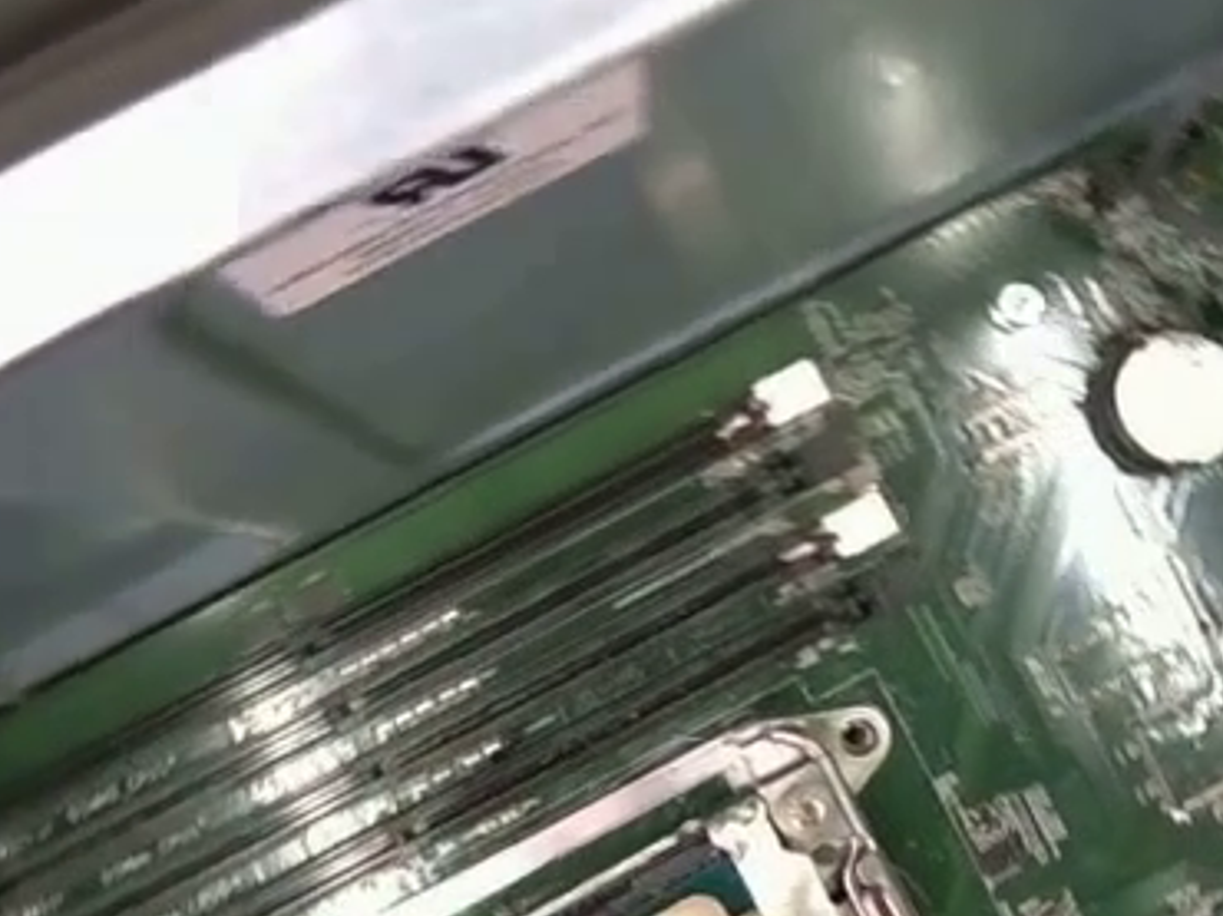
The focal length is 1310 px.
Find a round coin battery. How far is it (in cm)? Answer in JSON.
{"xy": [1171, 395], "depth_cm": 19.7}
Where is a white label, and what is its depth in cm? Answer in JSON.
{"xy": [431, 200], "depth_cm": 8.9}
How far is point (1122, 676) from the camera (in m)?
0.20
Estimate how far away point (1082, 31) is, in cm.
13.9
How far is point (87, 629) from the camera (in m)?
0.19
